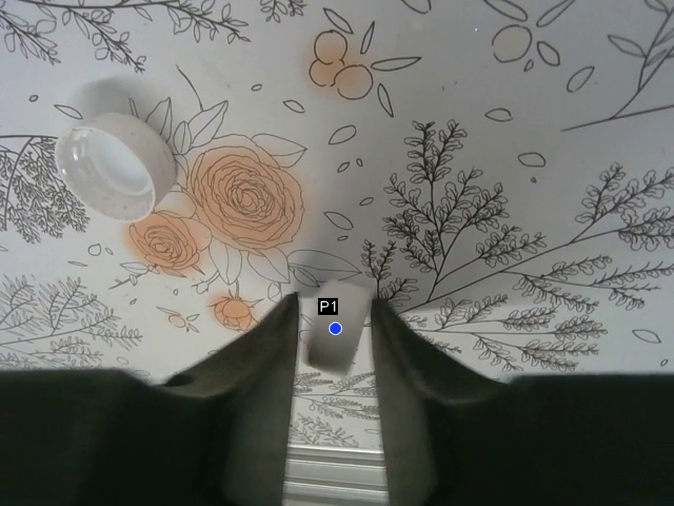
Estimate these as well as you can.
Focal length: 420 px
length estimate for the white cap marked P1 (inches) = 1.2
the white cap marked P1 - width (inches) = 0.7
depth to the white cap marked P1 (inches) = 5.2
